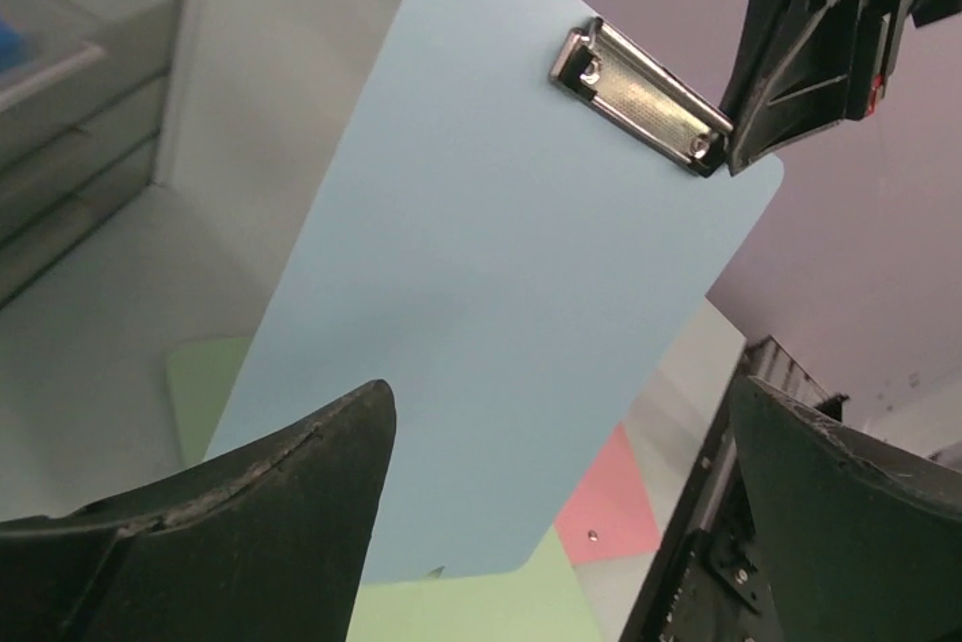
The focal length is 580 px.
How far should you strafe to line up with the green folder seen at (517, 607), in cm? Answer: Left by 3.1 cm.
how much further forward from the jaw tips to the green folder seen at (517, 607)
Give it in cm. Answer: Approx. 1.7 cm.
